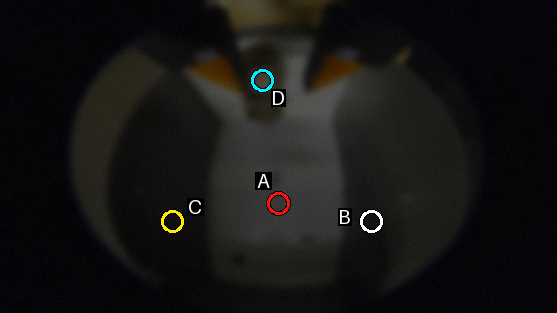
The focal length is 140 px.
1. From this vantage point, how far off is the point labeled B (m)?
0.166 meters
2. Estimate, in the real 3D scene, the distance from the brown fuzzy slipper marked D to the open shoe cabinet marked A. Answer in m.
0.311 meters
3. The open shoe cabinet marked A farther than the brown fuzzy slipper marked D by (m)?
0.052 meters
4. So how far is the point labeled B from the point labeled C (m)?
0.344 meters
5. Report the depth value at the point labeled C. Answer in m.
0.175 meters
